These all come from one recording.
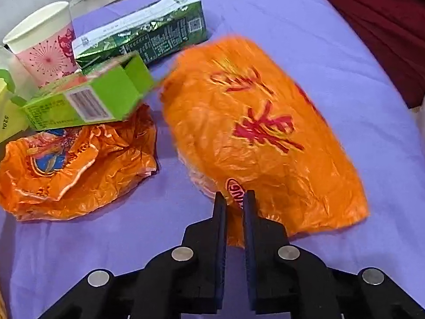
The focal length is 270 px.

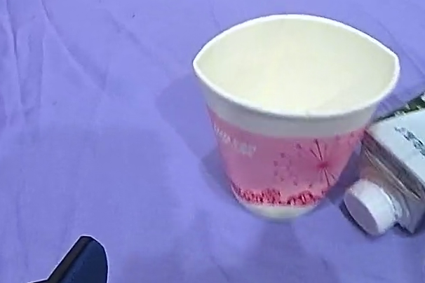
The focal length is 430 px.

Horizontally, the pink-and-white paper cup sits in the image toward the right.
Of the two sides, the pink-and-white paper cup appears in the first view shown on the left.
